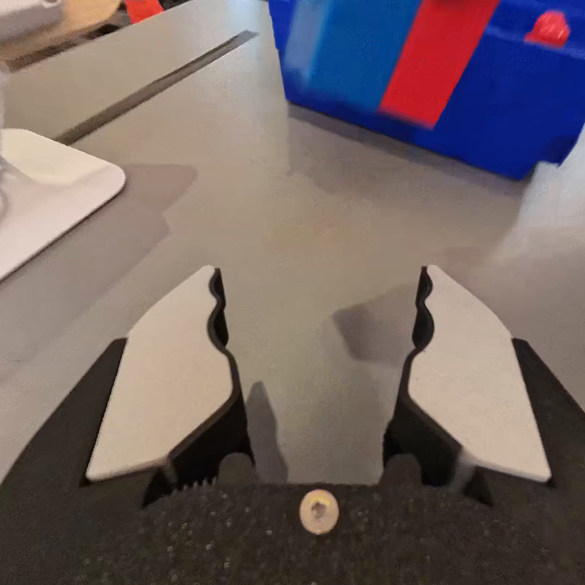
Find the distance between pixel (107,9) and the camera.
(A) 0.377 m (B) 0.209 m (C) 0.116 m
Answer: B
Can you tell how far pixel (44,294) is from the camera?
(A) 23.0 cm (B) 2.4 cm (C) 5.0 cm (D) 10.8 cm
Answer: A
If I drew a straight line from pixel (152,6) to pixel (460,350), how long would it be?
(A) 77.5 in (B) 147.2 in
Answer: A
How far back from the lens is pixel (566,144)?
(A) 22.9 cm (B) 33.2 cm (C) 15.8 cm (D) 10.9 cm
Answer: A
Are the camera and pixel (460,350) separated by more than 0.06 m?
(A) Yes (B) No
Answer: A
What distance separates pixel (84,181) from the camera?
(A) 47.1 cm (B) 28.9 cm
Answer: B
